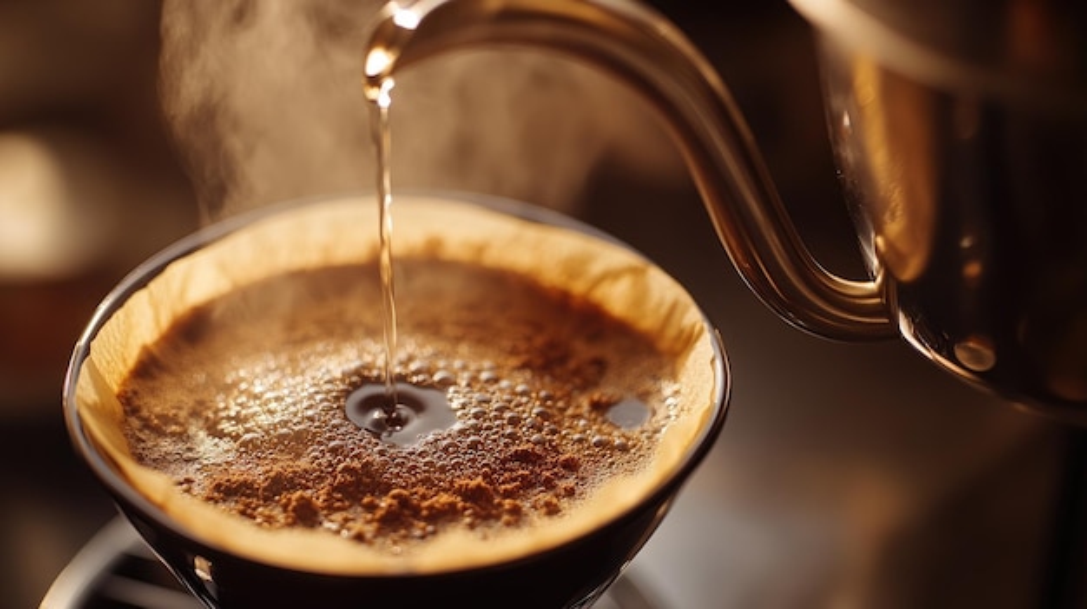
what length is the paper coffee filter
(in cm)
11.2 cm
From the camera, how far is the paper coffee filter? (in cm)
37.2 cm
